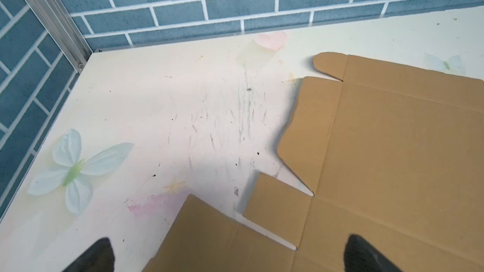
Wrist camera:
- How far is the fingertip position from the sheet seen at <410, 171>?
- 8.4 in
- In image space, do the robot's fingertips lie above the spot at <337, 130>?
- no
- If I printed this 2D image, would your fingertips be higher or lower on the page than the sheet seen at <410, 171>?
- lower
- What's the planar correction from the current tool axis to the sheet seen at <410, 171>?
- 6.7 in right; 2.5 in down
